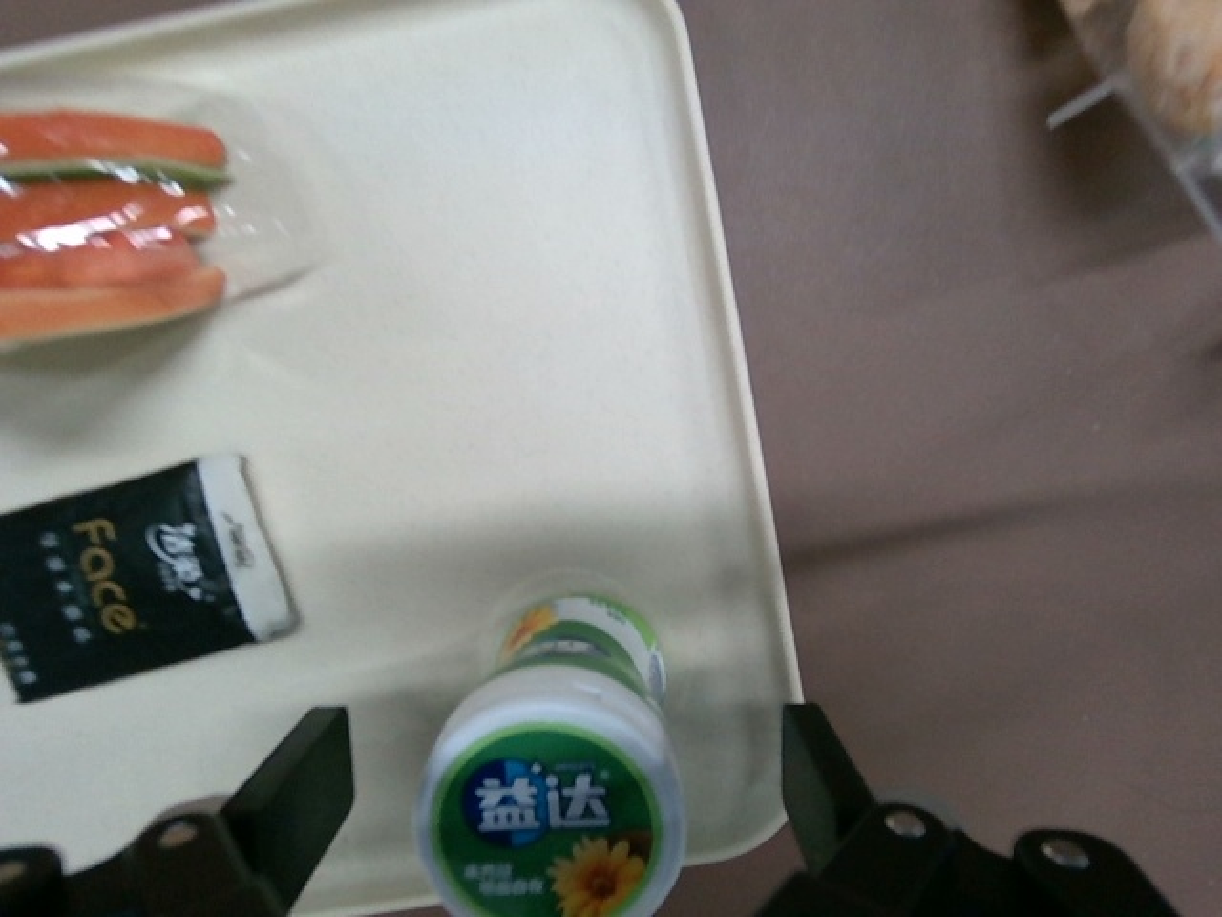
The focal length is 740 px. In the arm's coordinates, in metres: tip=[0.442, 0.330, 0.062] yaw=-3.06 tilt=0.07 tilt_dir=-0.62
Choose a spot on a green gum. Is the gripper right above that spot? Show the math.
Green gum: pixel (554, 782)
Going straight down, the gripper lands at: (573, 712)
Offset right in the image ≈ -0.001 m
Offset up in the image ≈ -0.006 m
Image right, in the arm's axes = (cos(yaw), sin(yaw)) = (cos(-3.06), sin(-3.06)) = (-0.997, -0.082)
Image up, in the arm's axes = (-sin(yaw), cos(yaw)) = (0.082, -0.997)
Move = offset right * image right + offset up * image up = -0.001 * (-0.997, -0.082) + (-0.006) * (0.082, -0.997) = (0.001, 0.006) m
New position = tip + move = (0.442, 0.330) + (0.001, 0.006) = (0.443, 0.336) m
Length of the move = sqrt(0.001^2 + 0.006^2) = 0.006 m
Lined up (within 0.02 m)? 0.006 < 0.02, so yes
